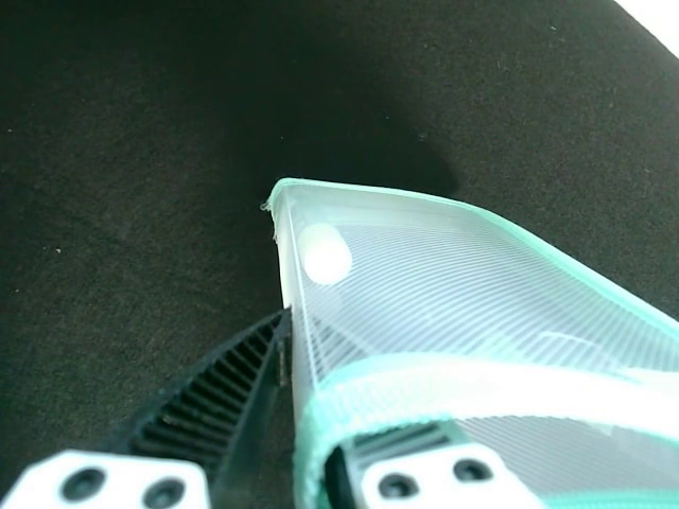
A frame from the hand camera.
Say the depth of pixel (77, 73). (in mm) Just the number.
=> 221
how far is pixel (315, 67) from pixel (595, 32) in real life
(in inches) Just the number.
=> 6.2
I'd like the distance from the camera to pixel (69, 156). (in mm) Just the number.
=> 225
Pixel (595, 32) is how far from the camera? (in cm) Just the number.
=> 26.4
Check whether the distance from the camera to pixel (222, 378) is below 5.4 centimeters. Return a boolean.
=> False
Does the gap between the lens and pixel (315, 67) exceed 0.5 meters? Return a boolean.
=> False
